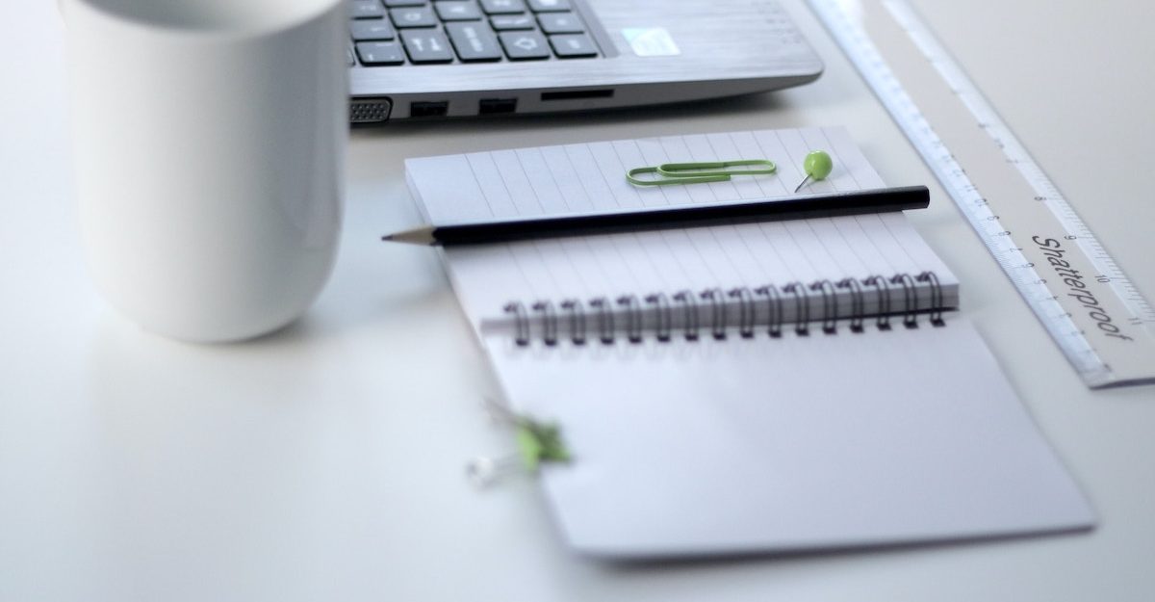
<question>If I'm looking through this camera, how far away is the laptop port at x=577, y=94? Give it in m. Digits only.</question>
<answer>0.686</answer>
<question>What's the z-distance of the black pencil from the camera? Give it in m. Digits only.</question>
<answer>0.620</answer>
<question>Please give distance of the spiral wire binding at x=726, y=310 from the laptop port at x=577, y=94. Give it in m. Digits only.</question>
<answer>0.126</answer>
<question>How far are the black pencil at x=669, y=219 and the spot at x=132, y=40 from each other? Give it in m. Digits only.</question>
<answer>0.186</answer>
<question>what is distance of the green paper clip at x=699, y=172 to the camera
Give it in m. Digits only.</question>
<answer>0.657</answer>
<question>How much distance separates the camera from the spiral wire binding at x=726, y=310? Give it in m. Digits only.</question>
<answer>0.594</answer>
